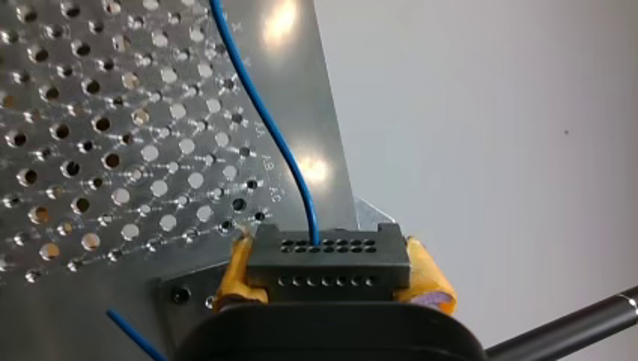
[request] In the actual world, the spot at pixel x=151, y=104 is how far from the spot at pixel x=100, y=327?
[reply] That's roughly 124 millimeters.
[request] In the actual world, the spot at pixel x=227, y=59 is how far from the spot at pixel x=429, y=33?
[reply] They're about 144 millimeters apart.
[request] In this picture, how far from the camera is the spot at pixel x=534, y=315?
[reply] The depth is 383 millimeters.
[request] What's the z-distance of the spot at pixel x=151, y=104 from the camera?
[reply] Roughly 248 millimeters.
